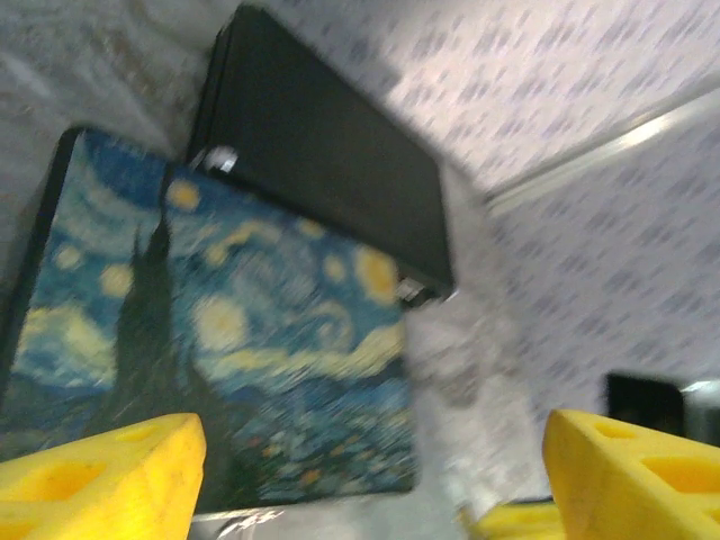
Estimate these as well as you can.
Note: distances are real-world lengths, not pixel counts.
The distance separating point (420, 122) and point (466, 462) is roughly 519 millimeters.
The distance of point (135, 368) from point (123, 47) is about 287 millimeters.
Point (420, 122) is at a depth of 728 millimeters.
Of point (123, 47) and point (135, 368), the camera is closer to point (135, 368).
